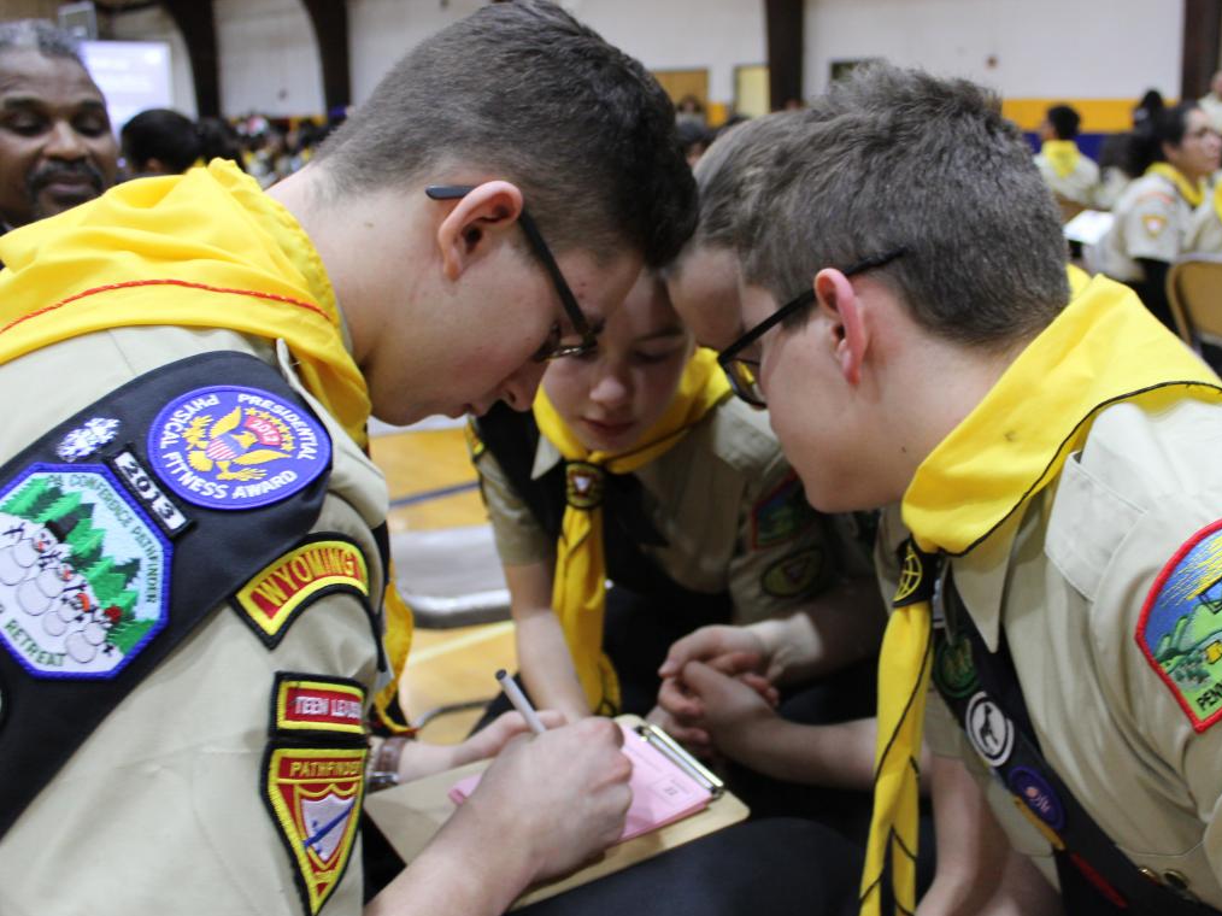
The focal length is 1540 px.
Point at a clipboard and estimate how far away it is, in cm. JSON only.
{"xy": [436, 806], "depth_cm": 93.8}
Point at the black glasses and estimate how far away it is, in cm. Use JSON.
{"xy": [750, 339], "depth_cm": 91.0}
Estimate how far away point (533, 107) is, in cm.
83.0
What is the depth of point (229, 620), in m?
0.677
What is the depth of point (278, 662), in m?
0.684
